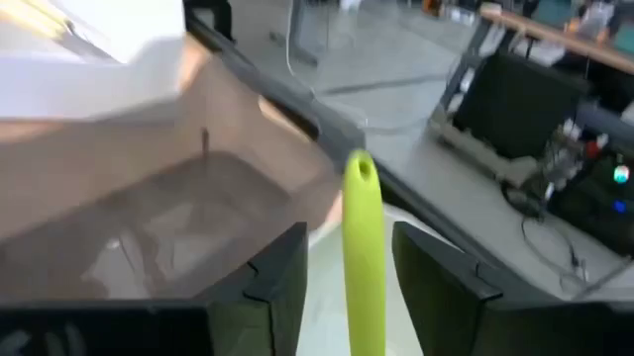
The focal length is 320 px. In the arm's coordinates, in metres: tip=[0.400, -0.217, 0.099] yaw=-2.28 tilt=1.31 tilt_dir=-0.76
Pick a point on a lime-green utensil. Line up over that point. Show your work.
Lime-green utensil: at (363, 232)
Spot straight below the gripper: below the image
Gap right in the image ≈ 0.010 m
Gap up in the image ≈ 0.013 m
Image right, in the arm's axes = (cos(yaw), sin(yaw)) = (cos(-2.28), sin(-2.28)) = (-0.651, -0.759)
Image up, in the arm's axes = (-sin(yaw), cos(yaw)) = (0.759, -0.651)
Move = gap right × image right + gap up × image up = 0.010 × (-0.651, -0.759) + 0.013 × (0.759, -0.651) = (0.003, -0.016) m
Target = tip + move = (0.400, -0.217) + (0.003, -0.016) = (0.403, -0.233) m
Length of the move = √(0.003² + (-0.016)²) = 0.016 m
Lined up already (within 0.02 m)? 0.016 < 0.02, so yes
